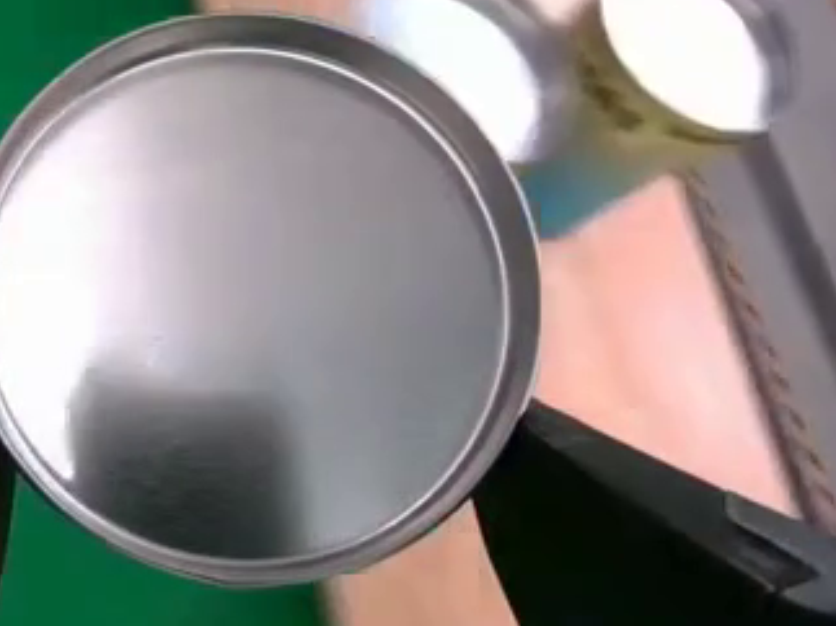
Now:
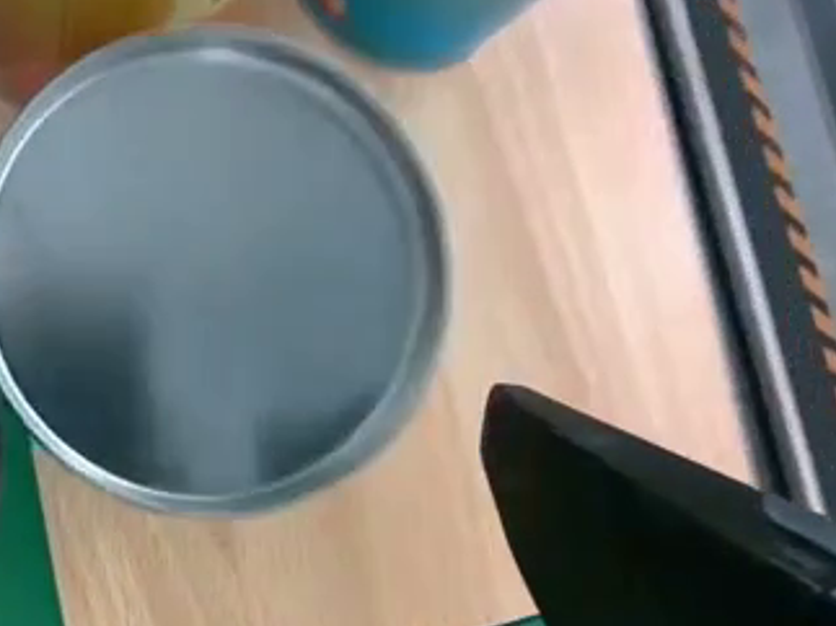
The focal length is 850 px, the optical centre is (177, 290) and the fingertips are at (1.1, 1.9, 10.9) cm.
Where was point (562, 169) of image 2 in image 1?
[640, 299]
